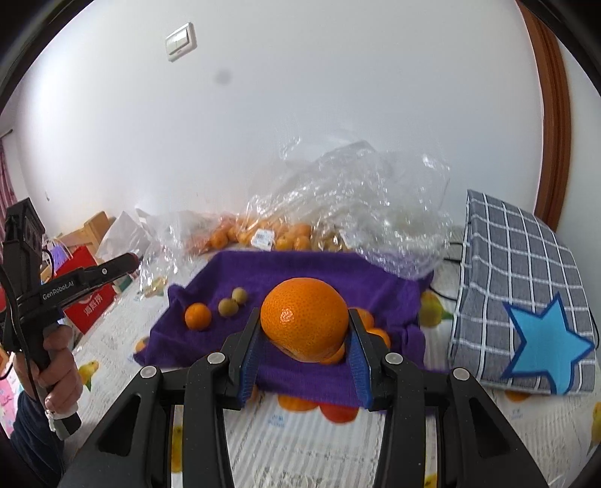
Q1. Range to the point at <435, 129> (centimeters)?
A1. It's roughly 34.3 cm from the lens.

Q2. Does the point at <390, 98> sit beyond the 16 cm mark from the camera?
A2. Yep.

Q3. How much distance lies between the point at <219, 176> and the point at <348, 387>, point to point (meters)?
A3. It's about 0.527 m.

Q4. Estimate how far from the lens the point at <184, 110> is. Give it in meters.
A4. 0.429 m.

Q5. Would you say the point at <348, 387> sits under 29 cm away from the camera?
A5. Yep.

